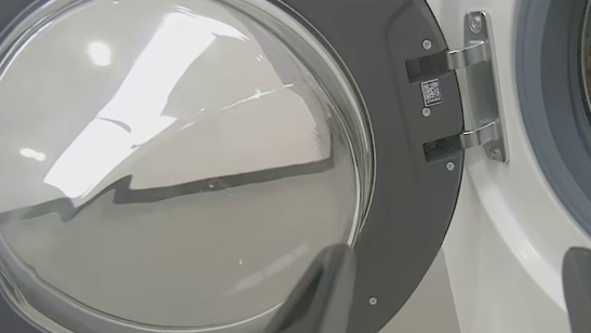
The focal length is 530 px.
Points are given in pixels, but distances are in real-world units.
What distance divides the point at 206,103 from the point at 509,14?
9.19 inches

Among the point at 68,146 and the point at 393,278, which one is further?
the point at 393,278

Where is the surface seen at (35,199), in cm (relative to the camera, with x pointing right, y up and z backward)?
(-16.5, -2.2, -39.9)

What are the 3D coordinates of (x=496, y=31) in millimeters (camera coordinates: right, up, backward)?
(160, 111, -409)

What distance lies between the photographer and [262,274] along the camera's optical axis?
1.501 ft

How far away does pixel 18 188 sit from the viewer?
0.396 meters

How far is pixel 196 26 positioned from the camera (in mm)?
379

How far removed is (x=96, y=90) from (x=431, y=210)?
0.268 meters

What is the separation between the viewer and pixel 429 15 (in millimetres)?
414

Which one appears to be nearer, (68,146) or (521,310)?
(68,146)

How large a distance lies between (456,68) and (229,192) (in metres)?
0.205

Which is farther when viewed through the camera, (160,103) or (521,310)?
(521,310)

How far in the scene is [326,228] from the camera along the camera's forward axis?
45.0 centimetres

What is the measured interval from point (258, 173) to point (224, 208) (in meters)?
0.037

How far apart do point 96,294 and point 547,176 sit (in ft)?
1.194

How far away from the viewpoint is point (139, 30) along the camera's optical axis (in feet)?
1.239

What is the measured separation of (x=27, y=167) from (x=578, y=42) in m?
0.408

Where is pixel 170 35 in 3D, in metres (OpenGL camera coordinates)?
(-0.079, 0.086, -0.379)

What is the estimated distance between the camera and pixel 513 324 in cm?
51.7

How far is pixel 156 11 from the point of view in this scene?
378mm

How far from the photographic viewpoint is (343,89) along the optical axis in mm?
412
